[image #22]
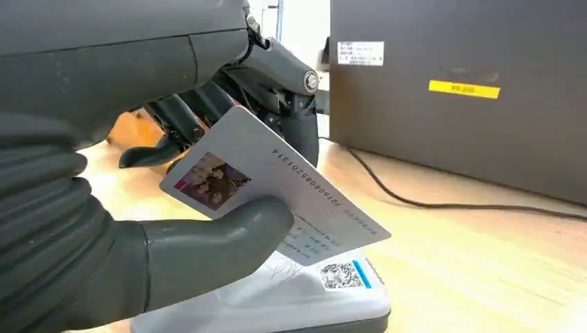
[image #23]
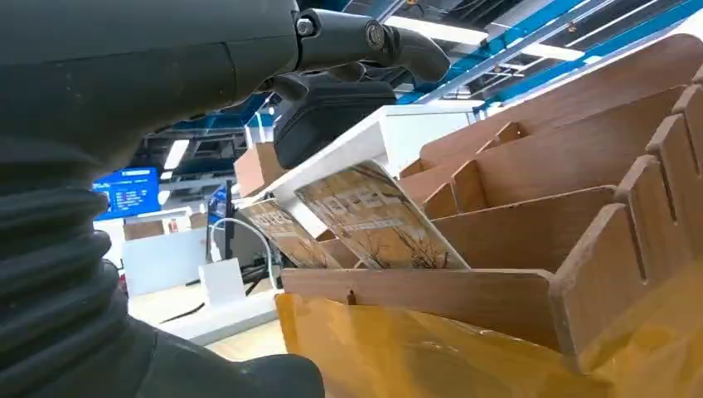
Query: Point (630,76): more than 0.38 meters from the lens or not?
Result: no
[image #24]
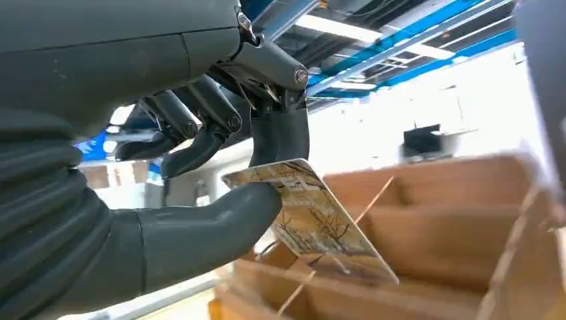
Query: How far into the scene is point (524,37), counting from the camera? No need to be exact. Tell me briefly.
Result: That's 0.22 meters.
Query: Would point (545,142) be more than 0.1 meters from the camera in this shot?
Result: yes
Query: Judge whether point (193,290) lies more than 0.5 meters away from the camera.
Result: no
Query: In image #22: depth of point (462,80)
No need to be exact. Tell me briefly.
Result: It's 0.31 meters away.
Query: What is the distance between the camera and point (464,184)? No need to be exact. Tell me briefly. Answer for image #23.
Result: Close to 0.19 meters.
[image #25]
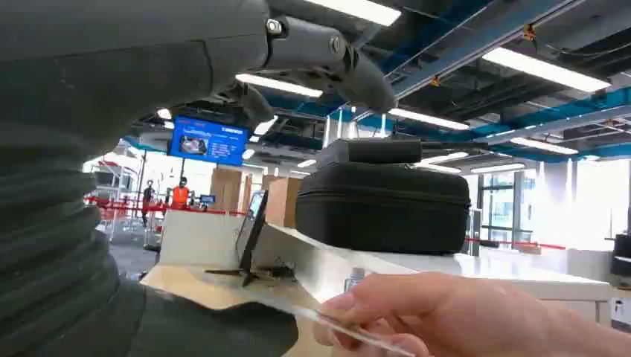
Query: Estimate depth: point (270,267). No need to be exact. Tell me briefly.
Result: Approximately 1.27 meters.
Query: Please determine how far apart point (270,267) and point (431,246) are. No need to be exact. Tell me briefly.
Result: About 0.96 meters.
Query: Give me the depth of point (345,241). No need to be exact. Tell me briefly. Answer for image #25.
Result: The camera is 0.41 meters from point (345,241).
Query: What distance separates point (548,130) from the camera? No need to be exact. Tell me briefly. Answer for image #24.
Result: Roughly 0.22 meters.
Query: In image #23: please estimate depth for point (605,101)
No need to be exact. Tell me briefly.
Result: Somewhere near 0.17 meters.
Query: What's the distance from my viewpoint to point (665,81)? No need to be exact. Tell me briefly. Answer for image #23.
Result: It's 0.15 meters away.
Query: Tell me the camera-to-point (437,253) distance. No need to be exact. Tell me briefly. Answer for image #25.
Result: It's 0.44 meters away.
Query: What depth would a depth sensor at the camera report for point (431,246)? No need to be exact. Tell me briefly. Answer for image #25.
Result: It's 0.42 meters away.
